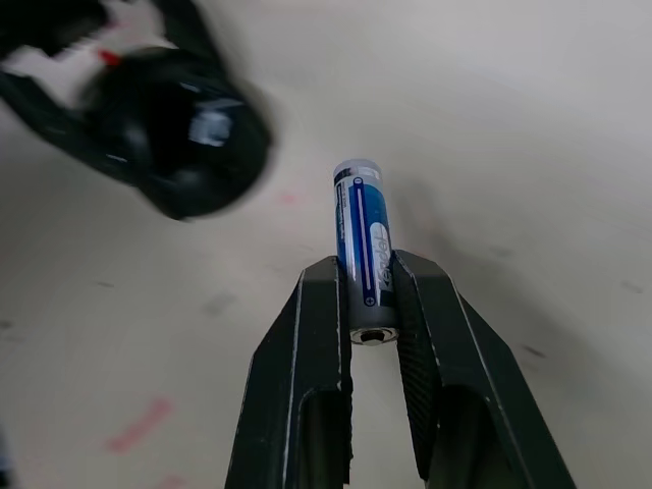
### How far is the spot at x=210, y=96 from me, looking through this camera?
15.8 cm

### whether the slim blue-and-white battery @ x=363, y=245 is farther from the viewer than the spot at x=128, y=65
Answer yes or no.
no

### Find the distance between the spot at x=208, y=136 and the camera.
15.4 cm

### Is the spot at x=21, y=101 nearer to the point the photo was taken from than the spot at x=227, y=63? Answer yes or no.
yes

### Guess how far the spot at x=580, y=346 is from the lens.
11.2 cm

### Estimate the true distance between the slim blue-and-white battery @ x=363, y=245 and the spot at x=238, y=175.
8.0 cm

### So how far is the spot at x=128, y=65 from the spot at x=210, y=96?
3.7 cm

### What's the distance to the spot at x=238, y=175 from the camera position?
15.7 cm

